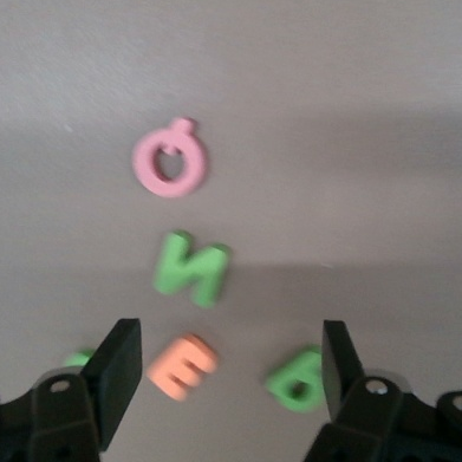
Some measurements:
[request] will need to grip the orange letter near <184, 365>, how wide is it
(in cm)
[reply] 3.5 cm
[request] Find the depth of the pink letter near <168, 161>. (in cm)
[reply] 22.6 cm
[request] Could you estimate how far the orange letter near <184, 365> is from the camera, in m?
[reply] 0.235 m
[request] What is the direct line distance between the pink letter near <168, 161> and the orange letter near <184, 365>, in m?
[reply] 0.105 m
